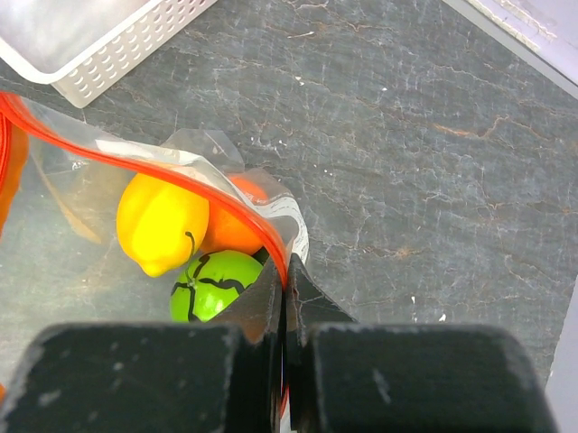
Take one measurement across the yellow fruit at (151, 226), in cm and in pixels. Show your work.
Physical size ≈ 6.1 cm
Edges: (117, 211), (198, 246)
Size in pixels = √((198 − 117)² + (246 − 211)²) = 88 px
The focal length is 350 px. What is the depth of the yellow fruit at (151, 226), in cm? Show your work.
Depth = focal length × physical size ÷ size in pixels = 350 × 6.1 ÷ 88 = 24.3 cm
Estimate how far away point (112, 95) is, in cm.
34.8
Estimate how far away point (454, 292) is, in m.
0.43
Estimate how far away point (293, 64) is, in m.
0.40
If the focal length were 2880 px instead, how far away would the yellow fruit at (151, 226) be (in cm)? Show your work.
Depth = focal length × physical size ÷ size in pixels = 2880 × 6.1 ÷ 88 = 199.6 cm
